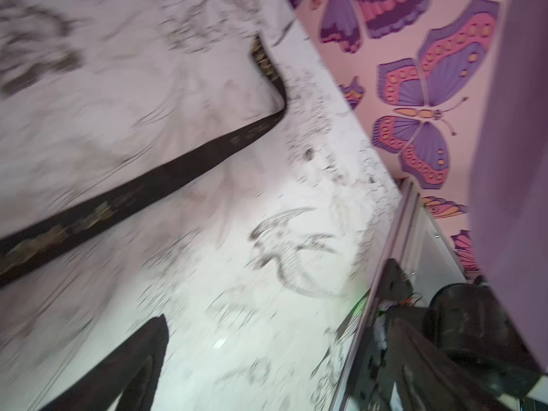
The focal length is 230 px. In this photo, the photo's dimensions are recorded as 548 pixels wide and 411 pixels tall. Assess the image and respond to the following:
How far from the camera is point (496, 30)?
0.315 meters

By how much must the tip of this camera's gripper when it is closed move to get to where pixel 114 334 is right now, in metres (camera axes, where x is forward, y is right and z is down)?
(0.066, -0.110, 0.034)

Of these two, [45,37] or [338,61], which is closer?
[45,37]

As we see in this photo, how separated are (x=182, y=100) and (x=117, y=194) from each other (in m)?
0.107

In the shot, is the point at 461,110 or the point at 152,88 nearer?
the point at 152,88

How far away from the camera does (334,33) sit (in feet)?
1.393

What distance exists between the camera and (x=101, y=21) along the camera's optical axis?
0.661 ft

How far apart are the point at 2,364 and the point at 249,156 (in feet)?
0.740

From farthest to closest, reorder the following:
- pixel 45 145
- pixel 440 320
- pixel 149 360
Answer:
pixel 440 320 > pixel 45 145 > pixel 149 360

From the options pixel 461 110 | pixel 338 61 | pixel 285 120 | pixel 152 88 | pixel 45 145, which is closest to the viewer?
pixel 45 145

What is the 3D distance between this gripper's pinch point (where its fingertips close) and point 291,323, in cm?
16.6

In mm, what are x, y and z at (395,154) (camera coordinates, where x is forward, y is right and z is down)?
(493, 262, -103)

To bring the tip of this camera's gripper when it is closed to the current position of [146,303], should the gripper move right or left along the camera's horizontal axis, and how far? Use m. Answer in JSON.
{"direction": "left", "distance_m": 0.096}

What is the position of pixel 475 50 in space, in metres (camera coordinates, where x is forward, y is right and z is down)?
(0.336, 0.301, -0.216)

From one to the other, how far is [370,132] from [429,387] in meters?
0.495

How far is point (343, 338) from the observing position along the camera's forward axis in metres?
0.285

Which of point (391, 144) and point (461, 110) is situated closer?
point (461, 110)

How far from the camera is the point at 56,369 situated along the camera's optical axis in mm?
142

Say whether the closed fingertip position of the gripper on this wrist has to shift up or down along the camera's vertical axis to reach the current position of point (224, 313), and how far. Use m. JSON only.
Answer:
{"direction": "down", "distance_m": 0.041}

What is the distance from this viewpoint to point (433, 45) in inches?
14.09

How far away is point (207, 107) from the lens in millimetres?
245

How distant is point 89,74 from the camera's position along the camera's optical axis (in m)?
0.187

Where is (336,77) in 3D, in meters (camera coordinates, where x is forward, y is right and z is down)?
(0.469, 0.128, -0.246)

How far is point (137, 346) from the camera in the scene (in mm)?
79

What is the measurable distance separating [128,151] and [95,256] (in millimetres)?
80

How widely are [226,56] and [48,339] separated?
0.954ft

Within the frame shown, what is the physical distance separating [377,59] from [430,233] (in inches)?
13.68
